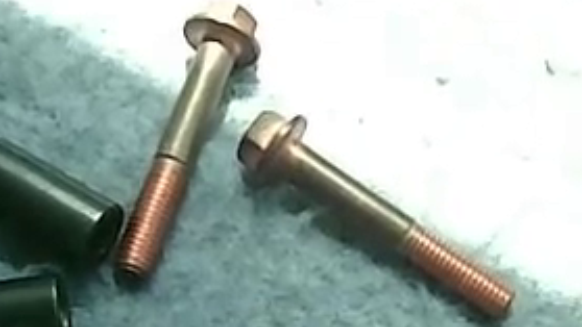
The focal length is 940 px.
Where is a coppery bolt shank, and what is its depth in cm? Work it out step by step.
Position in the image: (274, 155)
Edge pixels: (247, 132), (488, 270)
Size in pixels = sqrt((488 - 247)^2 + (270 - 132)^2) = 278 px
Physical size: about 6.7 cm
Distance = focal length * physical size / size in pixels = 940 * 6.7 / 278 = 22.7 cm
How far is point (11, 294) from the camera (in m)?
0.204
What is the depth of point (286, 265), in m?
0.226
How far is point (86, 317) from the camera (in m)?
0.218
